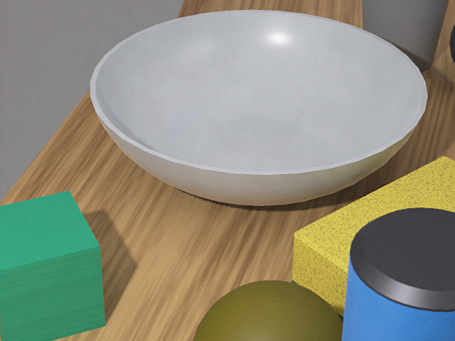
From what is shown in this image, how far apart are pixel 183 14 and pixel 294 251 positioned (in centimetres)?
32.8

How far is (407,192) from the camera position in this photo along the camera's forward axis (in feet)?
1.830

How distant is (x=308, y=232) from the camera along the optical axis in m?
0.529

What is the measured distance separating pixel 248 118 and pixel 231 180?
0.452 ft

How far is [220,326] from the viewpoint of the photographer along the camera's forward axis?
438mm

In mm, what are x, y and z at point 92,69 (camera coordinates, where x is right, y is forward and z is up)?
(-253, 2058, 189)

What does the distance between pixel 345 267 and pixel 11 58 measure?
1.669m

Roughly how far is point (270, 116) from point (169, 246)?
14.0 centimetres

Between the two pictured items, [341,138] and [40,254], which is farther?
[341,138]

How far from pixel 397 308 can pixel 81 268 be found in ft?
0.648

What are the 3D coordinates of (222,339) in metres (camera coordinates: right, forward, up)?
(-0.002, 0.433, -0.067)

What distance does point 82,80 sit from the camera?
2021 mm

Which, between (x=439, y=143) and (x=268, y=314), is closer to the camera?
(x=268, y=314)

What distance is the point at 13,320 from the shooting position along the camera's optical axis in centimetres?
50.2

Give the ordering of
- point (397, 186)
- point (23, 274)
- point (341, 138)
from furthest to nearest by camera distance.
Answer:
point (341, 138) → point (397, 186) → point (23, 274)

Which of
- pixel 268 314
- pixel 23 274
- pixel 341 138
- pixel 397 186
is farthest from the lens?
pixel 341 138

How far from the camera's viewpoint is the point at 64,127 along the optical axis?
0.679m

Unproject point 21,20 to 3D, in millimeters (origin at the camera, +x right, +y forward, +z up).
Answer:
(-416, 2226, 302)

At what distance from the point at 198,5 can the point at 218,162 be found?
225 mm

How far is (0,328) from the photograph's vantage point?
511mm

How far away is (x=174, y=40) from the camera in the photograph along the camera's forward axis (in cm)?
68.9

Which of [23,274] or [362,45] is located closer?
[23,274]

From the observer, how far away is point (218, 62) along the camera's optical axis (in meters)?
0.699
